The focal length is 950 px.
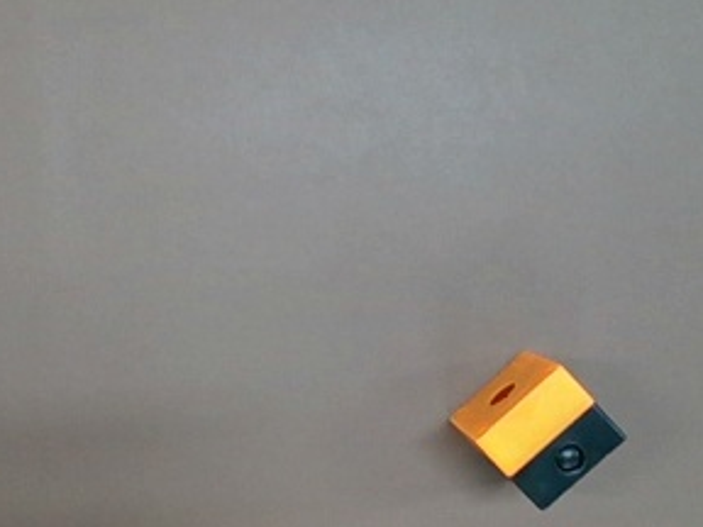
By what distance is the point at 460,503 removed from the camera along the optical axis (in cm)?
68.6

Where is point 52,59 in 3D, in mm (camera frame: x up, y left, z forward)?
(139, 203, 635)

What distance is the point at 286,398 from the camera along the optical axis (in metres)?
0.666

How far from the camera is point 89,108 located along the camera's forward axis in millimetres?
640

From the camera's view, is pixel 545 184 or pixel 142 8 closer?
pixel 142 8

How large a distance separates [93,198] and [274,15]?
172 millimetres

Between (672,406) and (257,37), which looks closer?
(257,37)

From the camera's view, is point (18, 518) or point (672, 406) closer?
point (18, 518)

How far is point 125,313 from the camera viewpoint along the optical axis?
64.8 cm

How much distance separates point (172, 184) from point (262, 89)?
0.289ft

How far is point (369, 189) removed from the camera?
66.8cm

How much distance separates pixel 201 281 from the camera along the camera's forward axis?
0.654 m

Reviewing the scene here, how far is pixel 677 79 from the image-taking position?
693 mm

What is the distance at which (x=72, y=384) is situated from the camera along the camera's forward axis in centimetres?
64.4

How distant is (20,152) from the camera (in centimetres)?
63.4

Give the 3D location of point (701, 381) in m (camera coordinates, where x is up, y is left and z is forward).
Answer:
(-0.085, -0.241, 0.705)

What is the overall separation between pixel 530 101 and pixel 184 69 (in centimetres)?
23.4

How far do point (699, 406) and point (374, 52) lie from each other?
33.6 centimetres

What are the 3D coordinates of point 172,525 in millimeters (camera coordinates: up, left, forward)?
(-189, 129, 658)

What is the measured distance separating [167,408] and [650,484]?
34.9cm

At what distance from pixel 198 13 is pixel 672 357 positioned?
404 millimetres
